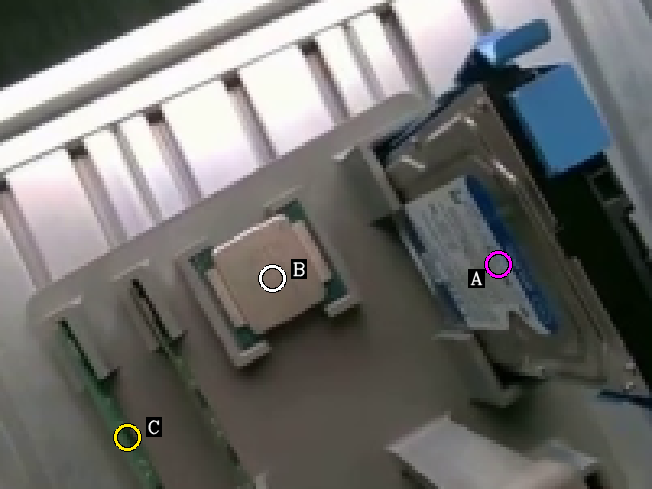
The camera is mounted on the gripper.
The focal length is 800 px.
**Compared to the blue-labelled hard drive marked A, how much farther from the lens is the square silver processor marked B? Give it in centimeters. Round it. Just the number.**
7

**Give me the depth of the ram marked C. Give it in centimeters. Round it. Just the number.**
33

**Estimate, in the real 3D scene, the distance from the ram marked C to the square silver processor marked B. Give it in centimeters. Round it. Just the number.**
9

